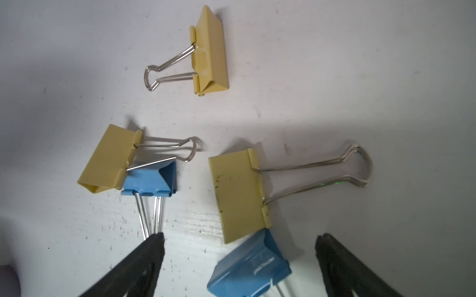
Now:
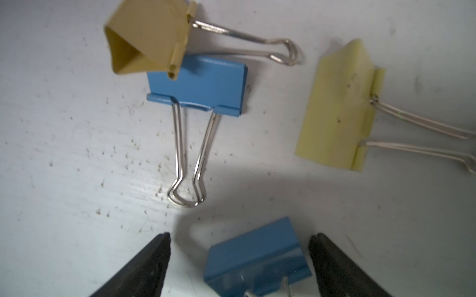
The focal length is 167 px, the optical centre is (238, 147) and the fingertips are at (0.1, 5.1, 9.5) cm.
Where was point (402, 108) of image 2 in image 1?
[281, 167]
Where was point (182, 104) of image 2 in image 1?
[140, 193]
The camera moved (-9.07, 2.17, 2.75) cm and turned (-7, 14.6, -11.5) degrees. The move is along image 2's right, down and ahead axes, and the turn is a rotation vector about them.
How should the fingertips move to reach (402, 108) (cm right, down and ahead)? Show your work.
Match in image 1: (281, 167)
Lens distortion: small
Corrected for the turn = (281, 167) rotated by (7, -14.6, 11.5) degrees = (235, 150)
Shift in x = 235 - 402 = -167 px
Pixels from centre = 235 - 238 = -3 px
Depth = (focal length * move right - pixels from centre * move ahead) / shift = (167 * (-9.07) - (-3) * 2.75) / (-167) = (-1514.69 - (-8.25)) / (-167) = -1506.44 / (-167) = 9.0 cm
Right of the camera = (x - centre x) * depth / focal length = (402 - 238) * 9.0 / 167 = 8.8 cm
Down from the camera = (y - centre y) * depth / focal length = (108 - 147) * 9.0 / 167 = -2.1 cm
From the fingertips = (right, down, depth) - fingertips = (8.8, -2.1, 9.0) - (0.1, 5.1, 9.5) = (8.7, -7.2, -0.5) cm
If I closed now, would that point be between the fingertips? no
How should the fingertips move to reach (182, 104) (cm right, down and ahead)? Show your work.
Match in image 1: (140, 193)
Lens distortion: small
Corrected for the turn = (140, 193) rotated by (7, -14.6, 11.5) degrees = (67, 150)
Shift in x = 67 - 182 = -115 px
Pixels from centre = 67 - 238 = -171 px
Depth = (focal length * move right - pixels from centre * move ahead) / shift = (167 * (-9.07) - (-171) * 2.75) / (-115) = (-1514.69 - (-470.25)) / (-115) = -1044.44 / (-115) = 9.1 cm
Right of the camera = (x - centre x) * depth / focal length = (182 - 238) * 9.1 / 167 = -3.1 cm
Down from the camera = (y - centre y) * depth / focal length = (104 - 147) * 9.1 / 167 = -2.3 cm
From the fingertips = (right, down, depth) - fingertips = (-3.1, -2.3, 9.1) - (0.1, 5.1, 9.5) = (-3.2, -7.4, -0.4) cm
If I closed now, would that point be between the fingertips? no
